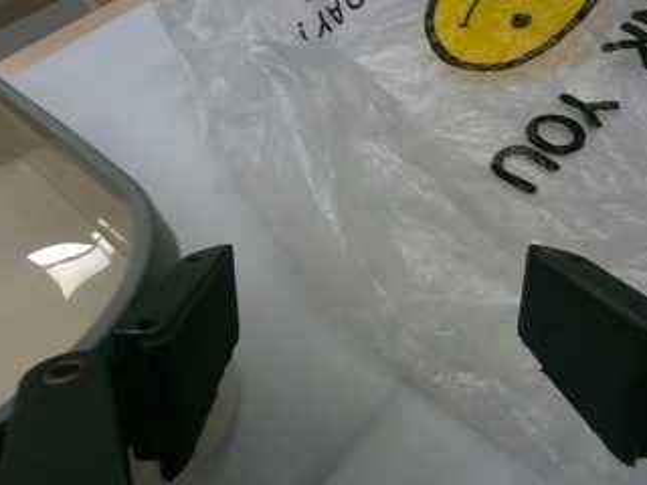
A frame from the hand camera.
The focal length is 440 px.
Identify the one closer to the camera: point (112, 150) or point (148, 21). point (112, 150)
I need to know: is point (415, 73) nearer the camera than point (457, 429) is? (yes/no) No
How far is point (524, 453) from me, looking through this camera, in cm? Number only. 13.6
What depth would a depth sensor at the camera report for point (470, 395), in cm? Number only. 14.9
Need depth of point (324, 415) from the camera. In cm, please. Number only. 15.4
